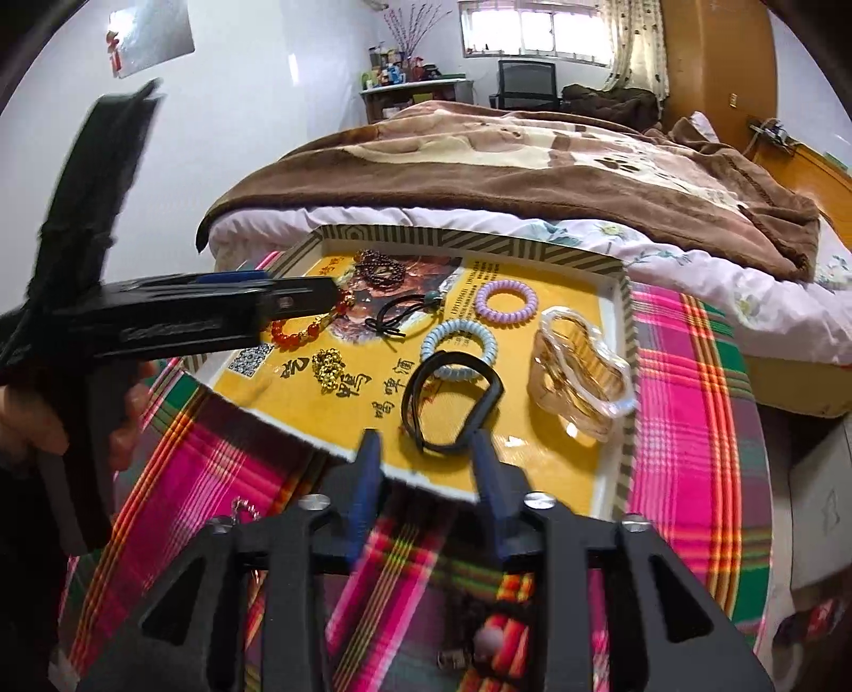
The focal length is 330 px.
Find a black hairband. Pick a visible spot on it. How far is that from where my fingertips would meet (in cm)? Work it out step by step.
Where the fingertips would meet: pixel (425, 447), depth ≈ 12.9 cm
Black hairband: pixel (483, 407), depth ≈ 17.9 cm
Ahead = object depth − fingertip depth = 17.9 − 12.9 = 5.0 cm
Right of the fingertips ≈ 3.3 cm
Down from the fingertips ≈ -0.9 cm
Straight-line distance = √(ahead² + right² + down²) = √(5.0² + 3.3² + (-0.9)²) = 6.1 cm
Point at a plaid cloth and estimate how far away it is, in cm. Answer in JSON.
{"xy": [676, 467], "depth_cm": 15.3}
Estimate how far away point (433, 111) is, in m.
1.251
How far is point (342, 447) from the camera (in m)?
0.195
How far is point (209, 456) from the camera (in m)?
0.200
